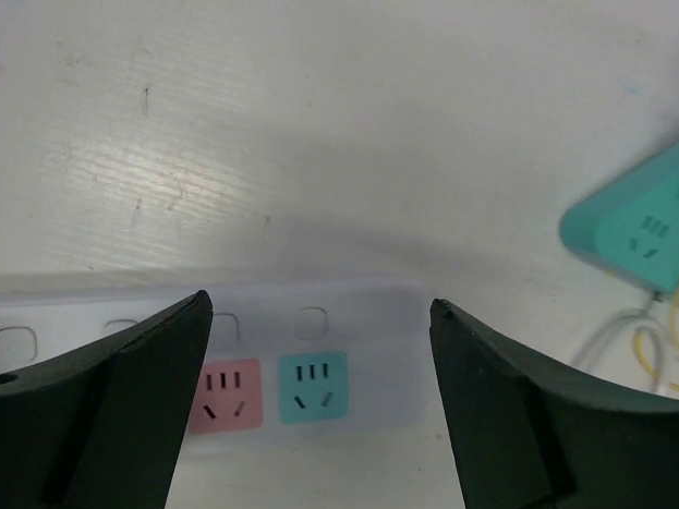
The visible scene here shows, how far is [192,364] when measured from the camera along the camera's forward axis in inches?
5.17

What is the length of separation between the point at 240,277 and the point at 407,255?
3.64 inches

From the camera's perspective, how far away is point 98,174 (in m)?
0.204

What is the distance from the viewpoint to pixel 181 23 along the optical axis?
0.687 ft

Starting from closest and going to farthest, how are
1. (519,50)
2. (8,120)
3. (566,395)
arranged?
(566,395)
(8,120)
(519,50)

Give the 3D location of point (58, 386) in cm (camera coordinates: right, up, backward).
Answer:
(-4.8, -2.2, -7.1)

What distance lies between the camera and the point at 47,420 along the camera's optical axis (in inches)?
2.61

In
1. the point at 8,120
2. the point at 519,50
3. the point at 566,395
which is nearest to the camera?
the point at 566,395

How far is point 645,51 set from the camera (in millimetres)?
269

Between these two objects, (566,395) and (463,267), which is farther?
(463,267)

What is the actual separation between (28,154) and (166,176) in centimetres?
6.2

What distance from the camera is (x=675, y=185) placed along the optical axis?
23.4 centimetres

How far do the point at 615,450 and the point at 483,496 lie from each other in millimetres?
53

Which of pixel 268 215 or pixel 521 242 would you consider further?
pixel 521 242

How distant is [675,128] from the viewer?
27.7 centimetres

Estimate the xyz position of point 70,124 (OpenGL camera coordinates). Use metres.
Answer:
(-0.129, 0.062, -0.201)

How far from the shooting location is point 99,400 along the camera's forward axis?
0.081 meters

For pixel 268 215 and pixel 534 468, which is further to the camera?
pixel 268 215

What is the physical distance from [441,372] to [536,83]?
0.201 meters

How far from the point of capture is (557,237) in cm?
26.3

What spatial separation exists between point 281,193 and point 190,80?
0.072 m

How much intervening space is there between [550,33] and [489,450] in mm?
255

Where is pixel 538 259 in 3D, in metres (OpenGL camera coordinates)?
(0.122, -0.003, -0.261)
